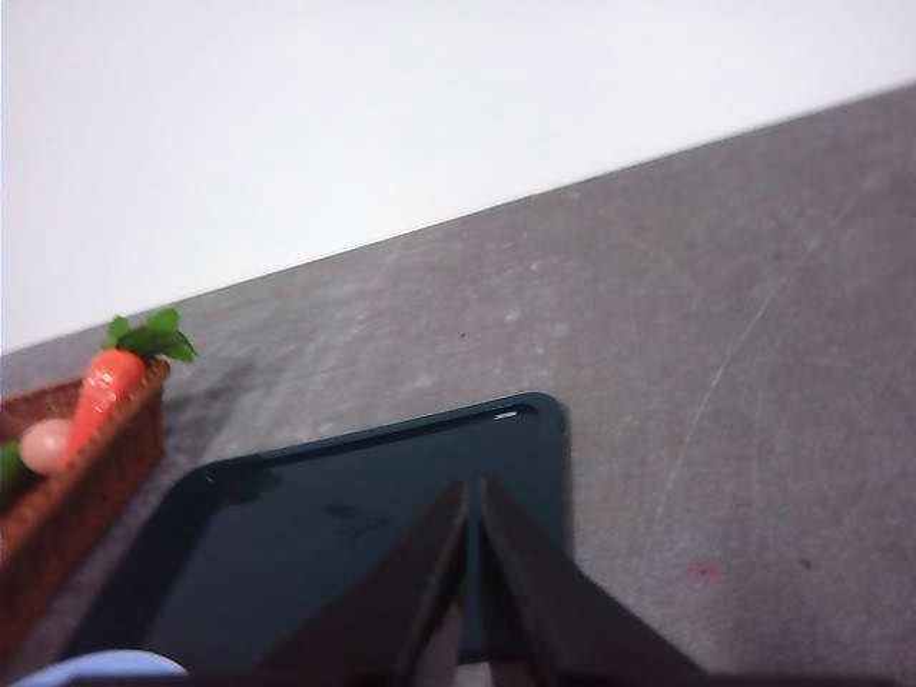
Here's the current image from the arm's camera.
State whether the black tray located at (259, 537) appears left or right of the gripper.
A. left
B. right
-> A.
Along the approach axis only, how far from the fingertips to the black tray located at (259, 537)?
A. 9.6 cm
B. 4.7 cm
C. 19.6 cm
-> C.
